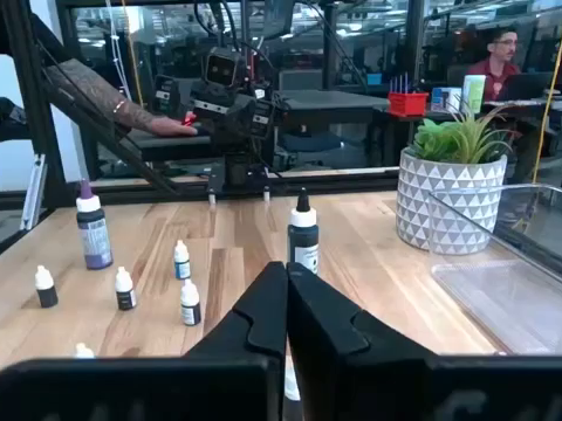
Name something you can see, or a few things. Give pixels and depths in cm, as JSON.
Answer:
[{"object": "bottles", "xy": [306, 242], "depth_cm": 42.1}]

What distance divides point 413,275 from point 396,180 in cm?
40.0

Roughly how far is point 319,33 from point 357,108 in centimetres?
174.9

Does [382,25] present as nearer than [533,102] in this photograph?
No

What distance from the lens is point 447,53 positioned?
3.359 meters

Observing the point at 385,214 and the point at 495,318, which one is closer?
the point at 495,318

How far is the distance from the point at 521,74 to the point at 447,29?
76.3 centimetres

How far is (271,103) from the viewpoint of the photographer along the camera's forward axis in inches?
22.56

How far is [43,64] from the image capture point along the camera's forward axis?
0.675 meters

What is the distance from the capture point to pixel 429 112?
7.238 feet

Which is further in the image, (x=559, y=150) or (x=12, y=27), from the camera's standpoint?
(x=559, y=150)

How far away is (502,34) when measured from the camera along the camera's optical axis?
2980mm

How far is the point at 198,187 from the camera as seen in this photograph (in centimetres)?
75.9

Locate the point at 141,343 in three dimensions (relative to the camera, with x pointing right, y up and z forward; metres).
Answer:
(-0.132, -0.126, 0.347)

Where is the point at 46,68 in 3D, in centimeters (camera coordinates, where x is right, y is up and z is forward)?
(-45.1, 27.3, 68.8)

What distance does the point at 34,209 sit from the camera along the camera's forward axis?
640 mm

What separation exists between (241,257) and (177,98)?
0.246m

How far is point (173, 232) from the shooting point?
23.20 inches
